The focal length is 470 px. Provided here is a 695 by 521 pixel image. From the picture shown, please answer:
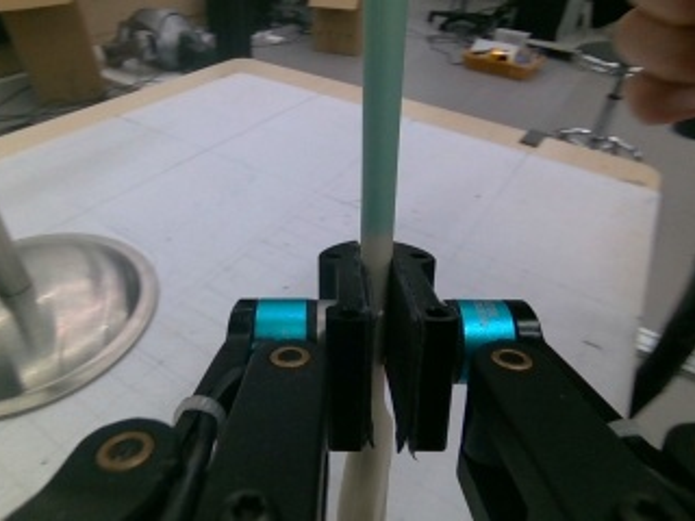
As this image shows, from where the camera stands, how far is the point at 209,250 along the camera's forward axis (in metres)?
0.324

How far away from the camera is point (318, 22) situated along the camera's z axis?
8.906ft

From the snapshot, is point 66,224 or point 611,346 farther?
point 66,224

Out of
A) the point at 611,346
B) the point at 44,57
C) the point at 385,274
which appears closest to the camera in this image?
the point at 385,274

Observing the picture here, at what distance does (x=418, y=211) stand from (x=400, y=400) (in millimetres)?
306

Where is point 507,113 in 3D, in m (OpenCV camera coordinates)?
(0.708, -0.653, 2.128)

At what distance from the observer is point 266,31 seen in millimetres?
3089

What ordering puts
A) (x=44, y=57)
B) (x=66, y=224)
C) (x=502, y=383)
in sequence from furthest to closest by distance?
(x=44, y=57)
(x=66, y=224)
(x=502, y=383)

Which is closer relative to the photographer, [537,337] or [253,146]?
[537,337]

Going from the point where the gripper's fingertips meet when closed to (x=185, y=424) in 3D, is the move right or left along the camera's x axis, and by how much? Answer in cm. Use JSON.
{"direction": "left", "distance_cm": 2.6}

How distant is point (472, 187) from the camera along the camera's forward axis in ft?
1.380

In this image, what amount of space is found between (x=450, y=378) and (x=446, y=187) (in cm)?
35.1

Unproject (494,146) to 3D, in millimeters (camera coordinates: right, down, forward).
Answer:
(149, -117, 489)

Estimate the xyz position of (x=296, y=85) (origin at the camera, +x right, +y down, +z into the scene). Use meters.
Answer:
(-0.065, -0.220, 0.589)

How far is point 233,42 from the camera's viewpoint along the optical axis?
136.5 centimetres

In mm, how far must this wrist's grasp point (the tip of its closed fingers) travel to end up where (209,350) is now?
171

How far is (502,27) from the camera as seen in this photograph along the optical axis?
9.915 ft

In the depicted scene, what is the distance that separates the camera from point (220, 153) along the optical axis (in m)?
0.438

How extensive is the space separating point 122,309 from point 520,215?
0.304m

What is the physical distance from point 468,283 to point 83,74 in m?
2.214

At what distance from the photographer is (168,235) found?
33.5 centimetres

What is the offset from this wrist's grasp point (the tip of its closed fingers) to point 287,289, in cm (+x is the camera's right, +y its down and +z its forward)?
(-4.3, 1.1, 18.7)

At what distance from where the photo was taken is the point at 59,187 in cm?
37.3

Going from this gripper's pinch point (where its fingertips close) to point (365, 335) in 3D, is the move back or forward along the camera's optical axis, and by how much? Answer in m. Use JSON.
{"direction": "back", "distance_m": 0.034}

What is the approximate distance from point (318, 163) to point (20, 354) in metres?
0.280

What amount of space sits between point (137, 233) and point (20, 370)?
128mm

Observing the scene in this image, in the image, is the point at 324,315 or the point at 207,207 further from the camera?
the point at 207,207
